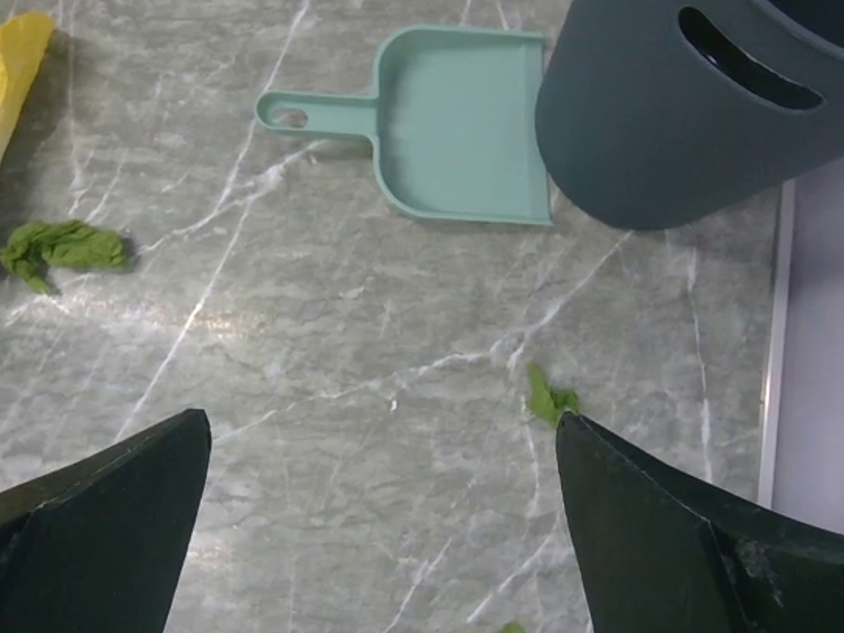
With respect to the thin teal handle, does a rightward slide of the gripper in the camera image move it toward it or away from it?
away from it
Suppose a check flags an error unless the thin teal handle sits right of the gripper from the camera's view. Would the check pass?
no
